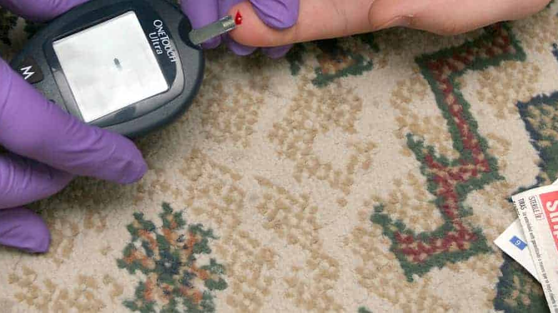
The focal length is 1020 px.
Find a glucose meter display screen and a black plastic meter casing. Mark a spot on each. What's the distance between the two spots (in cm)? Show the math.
Glucose meter display screen: pixel (110, 67), depth ≈ 40.5 cm
Black plastic meter casing: pixel (150, 22), depth ≈ 41.0 cm
Offset across the image ≈ 2.4 cm
Depth offset = 41.0 − 40.5 = 0.5 cm
Straight-line distance = √(offset across the image² + depth offset²) = √(2.4² + 0.5²) = 2.5 cm
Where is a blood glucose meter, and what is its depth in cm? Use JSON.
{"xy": [119, 61], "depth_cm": 40.6}
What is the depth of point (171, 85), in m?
0.404
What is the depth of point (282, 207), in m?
0.432
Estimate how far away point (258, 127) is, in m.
0.439
